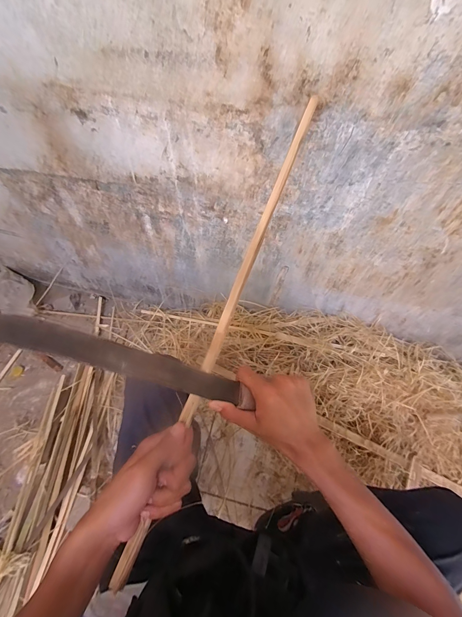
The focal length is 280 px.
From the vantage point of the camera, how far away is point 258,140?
56.9 cm

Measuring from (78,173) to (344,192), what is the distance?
66.4 centimetres

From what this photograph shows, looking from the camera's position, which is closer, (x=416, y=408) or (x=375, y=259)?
(x=375, y=259)

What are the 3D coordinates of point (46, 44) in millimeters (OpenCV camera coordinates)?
(-339, -483, 517)

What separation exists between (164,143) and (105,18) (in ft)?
0.664

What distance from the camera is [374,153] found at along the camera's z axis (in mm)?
541

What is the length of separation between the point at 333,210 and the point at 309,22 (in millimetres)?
331

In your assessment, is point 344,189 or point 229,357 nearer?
point 344,189

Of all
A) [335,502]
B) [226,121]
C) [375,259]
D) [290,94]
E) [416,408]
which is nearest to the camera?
[335,502]

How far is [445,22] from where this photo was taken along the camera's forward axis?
0.386 m

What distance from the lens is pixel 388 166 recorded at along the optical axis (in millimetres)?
552

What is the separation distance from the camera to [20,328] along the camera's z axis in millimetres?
279

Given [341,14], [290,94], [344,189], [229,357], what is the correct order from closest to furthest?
[341,14] → [290,94] → [344,189] → [229,357]

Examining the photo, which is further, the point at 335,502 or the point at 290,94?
the point at 290,94

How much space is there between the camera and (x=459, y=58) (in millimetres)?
411

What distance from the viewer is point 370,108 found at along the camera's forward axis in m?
0.484

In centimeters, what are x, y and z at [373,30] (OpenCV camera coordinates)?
(20.6, -40.2, 40.9)

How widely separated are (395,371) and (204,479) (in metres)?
0.685

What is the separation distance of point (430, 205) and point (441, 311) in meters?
0.385

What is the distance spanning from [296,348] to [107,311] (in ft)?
2.554

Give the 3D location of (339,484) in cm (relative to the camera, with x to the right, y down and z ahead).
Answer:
(13.5, 21.8, 34.8)

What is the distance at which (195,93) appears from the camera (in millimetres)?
528

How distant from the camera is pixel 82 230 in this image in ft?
3.003
